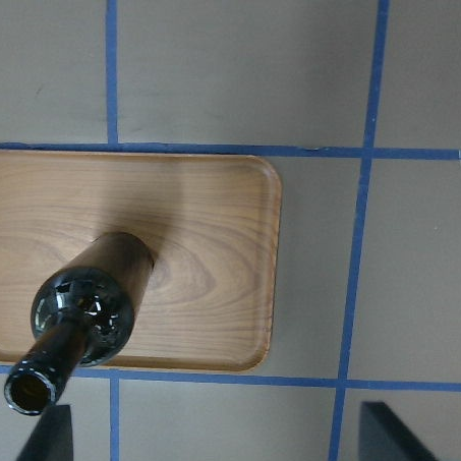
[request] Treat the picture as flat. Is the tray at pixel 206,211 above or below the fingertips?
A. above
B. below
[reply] A
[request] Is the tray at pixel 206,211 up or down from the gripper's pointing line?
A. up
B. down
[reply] A
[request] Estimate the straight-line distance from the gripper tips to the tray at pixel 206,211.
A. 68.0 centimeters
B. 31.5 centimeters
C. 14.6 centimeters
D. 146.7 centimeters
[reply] B
